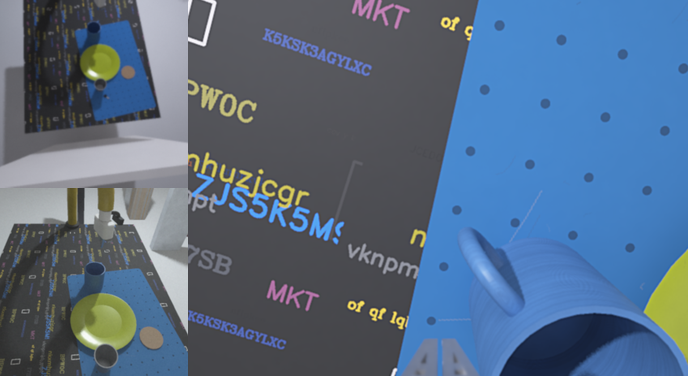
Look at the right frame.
(1) Please report the distance between the lens and the mug at (551, 298). [centimeters] Roughly is fine. Say it as you would aloud.
Solution: Eighteen centimetres
(2) Checking: how far is the mug at (551, 298) from the spot at (363, 176), in centimeters? Roughly is fine. Say it as you would aloud.
Solution: Fourteen centimetres
(3) Report the depth value at the spot at (363, 176). [centimeters] Roughly is fine. Say it as you would aloud.
Solution: Twenty-six centimetres
(4) Depth of the spot at (349, 290) from the viewer, in centimeters? Roughly is fine. Say it as you would aloud.
Solution: Twenty-seven centimetres
(5) Check whether the distance from the camera to the spot at (217, 319) exceeds 20 centimetres.
Solution: Yes
(6) In this picture, how far from the camera is the spot at (642, 297), in centimeters? Roughly is fine. Say it as you would aloud.
Solution: Twenty-seven centimetres
